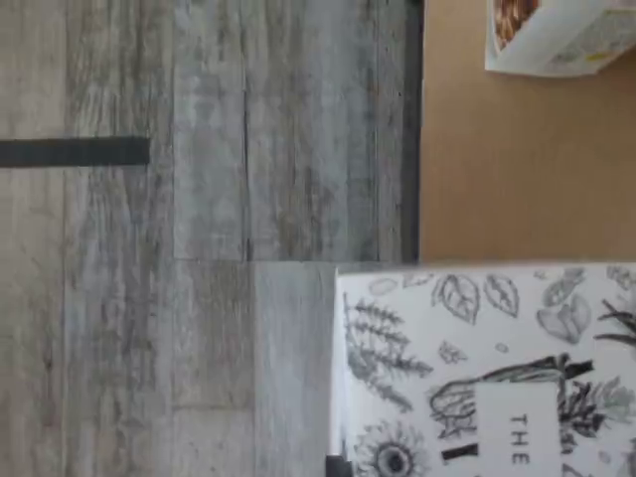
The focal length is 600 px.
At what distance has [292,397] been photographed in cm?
39.3

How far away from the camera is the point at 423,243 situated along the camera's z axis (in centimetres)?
32.0

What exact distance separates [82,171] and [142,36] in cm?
9.7

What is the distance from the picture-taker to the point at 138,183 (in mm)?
395

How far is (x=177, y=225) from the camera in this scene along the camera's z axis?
39.4 centimetres

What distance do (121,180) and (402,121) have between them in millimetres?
189

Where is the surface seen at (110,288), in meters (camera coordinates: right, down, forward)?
(-0.142, 0.026, 0.395)

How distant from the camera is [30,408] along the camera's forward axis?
1.296 ft

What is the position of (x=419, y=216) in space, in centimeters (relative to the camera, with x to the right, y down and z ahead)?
(5.1, -1.8, 32.4)

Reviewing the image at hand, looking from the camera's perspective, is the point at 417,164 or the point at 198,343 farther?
the point at 198,343

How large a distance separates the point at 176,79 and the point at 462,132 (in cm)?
19.4

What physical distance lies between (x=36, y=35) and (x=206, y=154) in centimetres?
13.8

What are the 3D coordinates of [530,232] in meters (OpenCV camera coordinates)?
(0.107, -0.009, 0.317)

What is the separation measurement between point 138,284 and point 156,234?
35 millimetres

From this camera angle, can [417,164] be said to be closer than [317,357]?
Yes

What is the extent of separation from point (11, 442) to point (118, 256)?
141 mm

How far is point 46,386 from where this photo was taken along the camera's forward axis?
0.395m

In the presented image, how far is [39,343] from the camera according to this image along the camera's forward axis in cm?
39.6

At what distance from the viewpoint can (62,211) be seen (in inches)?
15.61

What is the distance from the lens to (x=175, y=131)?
395 millimetres

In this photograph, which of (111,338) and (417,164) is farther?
(111,338)
